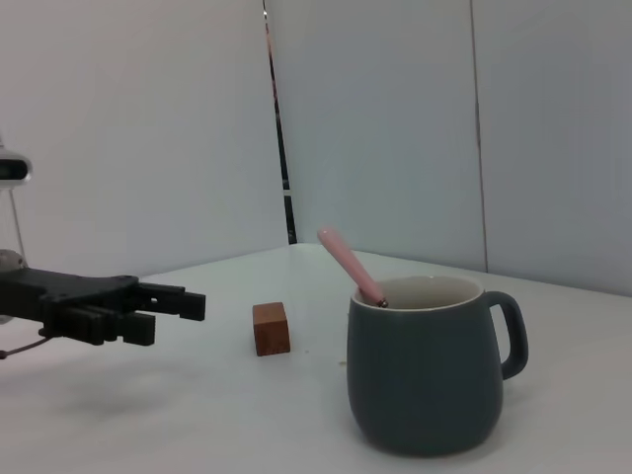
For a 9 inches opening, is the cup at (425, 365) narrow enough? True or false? True
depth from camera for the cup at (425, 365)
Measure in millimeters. 343 millimeters from the camera.
